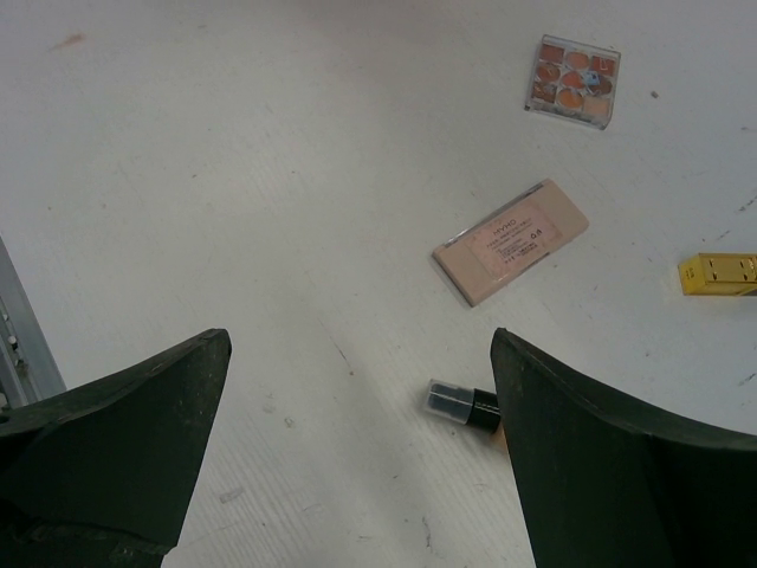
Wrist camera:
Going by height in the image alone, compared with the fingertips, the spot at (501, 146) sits higher.
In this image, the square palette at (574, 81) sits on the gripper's right.
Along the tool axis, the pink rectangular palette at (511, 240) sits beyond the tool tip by 14.5 centimetres.
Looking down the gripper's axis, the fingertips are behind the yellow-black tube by 11.8 centimetres.
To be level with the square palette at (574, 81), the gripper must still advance 28.2 centimetres.
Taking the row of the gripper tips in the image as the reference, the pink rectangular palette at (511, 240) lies above it.
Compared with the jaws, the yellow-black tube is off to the right.
